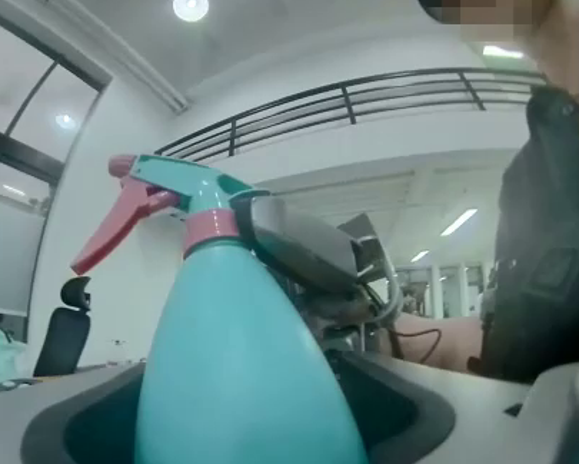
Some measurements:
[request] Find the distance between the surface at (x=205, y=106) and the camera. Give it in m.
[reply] 3.27 meters
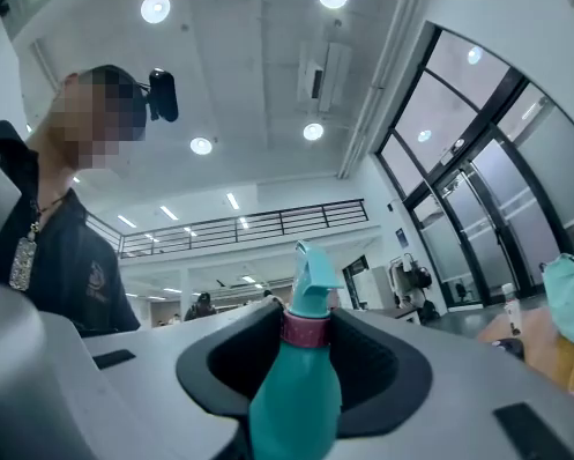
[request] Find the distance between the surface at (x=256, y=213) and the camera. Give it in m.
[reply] 4.31 meters
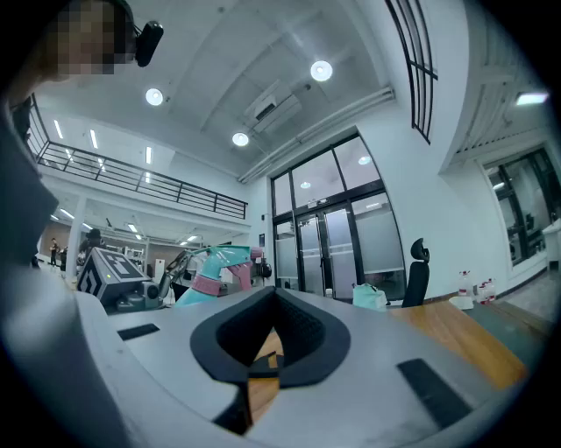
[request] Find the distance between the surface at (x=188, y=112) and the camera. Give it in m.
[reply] 2.64 meters
